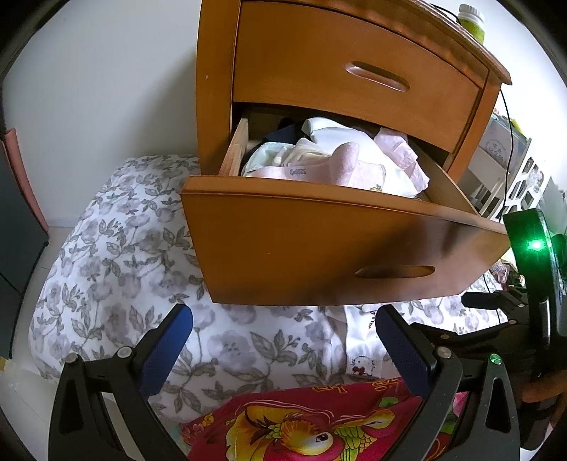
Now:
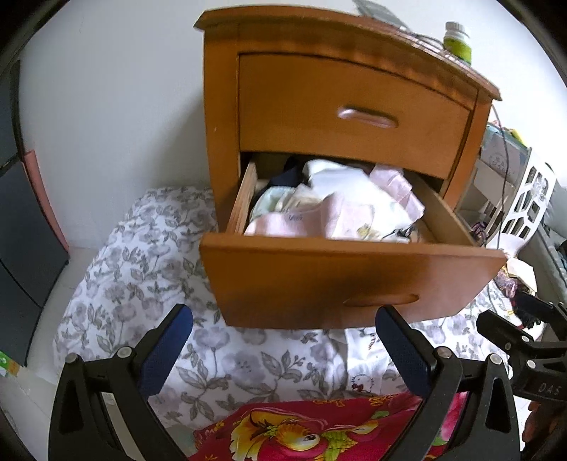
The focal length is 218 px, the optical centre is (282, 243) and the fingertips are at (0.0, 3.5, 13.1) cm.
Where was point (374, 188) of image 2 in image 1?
[380, 151]
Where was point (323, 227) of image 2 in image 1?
[334, 181]
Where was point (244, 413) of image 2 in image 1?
[238, 407]
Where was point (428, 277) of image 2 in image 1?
[441, 247]
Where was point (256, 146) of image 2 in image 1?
[251, 98]
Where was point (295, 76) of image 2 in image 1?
[302, 27]
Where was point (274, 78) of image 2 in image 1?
[278, 26]
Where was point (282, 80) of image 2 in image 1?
[288, 29]
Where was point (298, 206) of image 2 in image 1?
[300, 160]
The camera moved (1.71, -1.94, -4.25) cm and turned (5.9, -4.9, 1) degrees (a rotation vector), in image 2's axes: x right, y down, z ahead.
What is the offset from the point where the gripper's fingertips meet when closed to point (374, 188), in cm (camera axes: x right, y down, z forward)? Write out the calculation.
In image 1: (380, 151)
Lens distortion: too large to triangulate
Depth by eye: about 31.7 cm
Right of the camera: about 14.5 cm
Down from the camera: about -8.8 cm
From the fingertips = (right, down, depth) - fingertips = (14.5, -8.8, 31.7) - (0.0, 3.5, 13.1) = (14.5, -12.3, 18.6) cm
Between the fingers? no
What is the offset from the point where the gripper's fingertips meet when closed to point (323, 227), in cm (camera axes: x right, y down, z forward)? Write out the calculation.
In image 1: (334, 181)
Lens distortion: small
Corrected for the turn = (334, 181) rotated by (-5.9, 4.9, -1) degrees = (352, 202)
Disparity in x = 352 - 323 = 29 px
Pixels from centre = 352 - 282 = 70 px
Depth = (focal length * move right - pixels from centre * move ahead) / disparity = (218 * 1.71 - 70 * (-4.25)) / 29 = (372.78 - (-297.5)) / 29 = 670.28 / 29 = 23.1 cm
Right of the camera = (x - centre x) * depth / focal length = (323 - 282) * 23.1 / 218 = 4.3 cm
Down from the camera = (y - centre y) * depth / focal length = (227 - 243) * 23.1 / 218 = -1.7 cm
From the fingertips = (right, down, depth) - fingertips = (4.3, -1.7, 23.1) - (0.0, 3.5, 13.1) = (4.3, -5.2, 10.0) cm
Between the fingers? no
